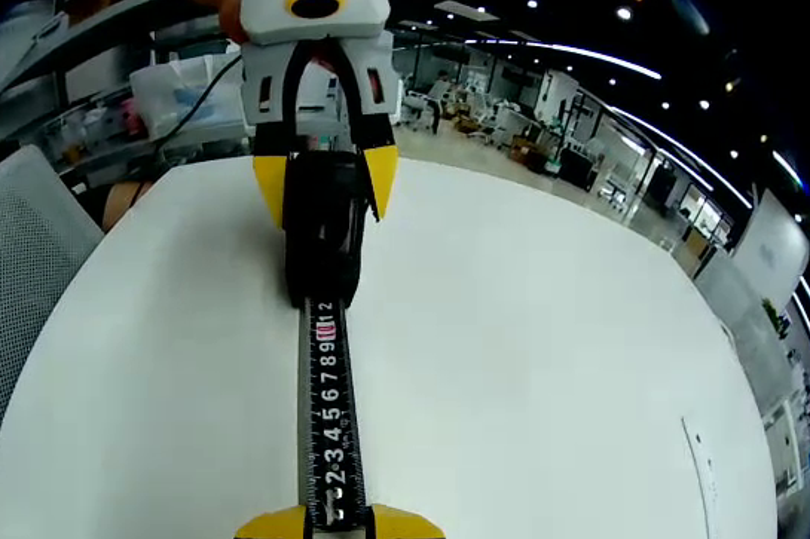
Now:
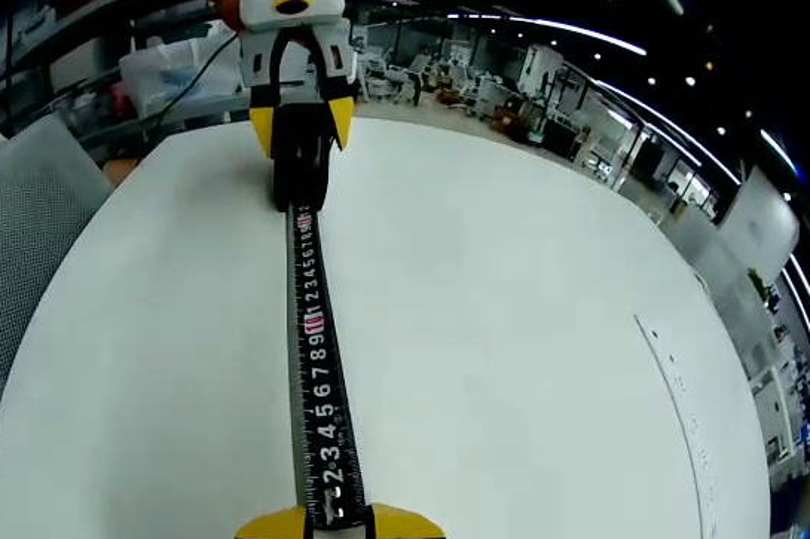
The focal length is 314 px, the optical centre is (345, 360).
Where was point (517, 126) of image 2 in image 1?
[535, 156]
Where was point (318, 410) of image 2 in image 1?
moved
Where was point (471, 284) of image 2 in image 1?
[535, 419]
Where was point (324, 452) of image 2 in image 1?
moved
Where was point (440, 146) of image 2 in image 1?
[482, 196]
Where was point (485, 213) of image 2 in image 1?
[543, 298]
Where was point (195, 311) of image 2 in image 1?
[186, 463]
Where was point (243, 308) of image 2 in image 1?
[248, 469]
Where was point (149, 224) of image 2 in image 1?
[132, 302]
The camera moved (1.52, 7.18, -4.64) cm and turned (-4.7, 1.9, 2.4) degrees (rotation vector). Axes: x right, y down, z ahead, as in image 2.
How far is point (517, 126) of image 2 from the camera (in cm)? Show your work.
Match in image 1: (535, 156)
Lens distortion: too large to triangulate
Depth by eye ≈ 297.6 cm
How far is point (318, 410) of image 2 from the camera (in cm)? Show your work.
Match in image 1: it moved, so can't triangulate
Depth by eye ≈ 13.8 cm
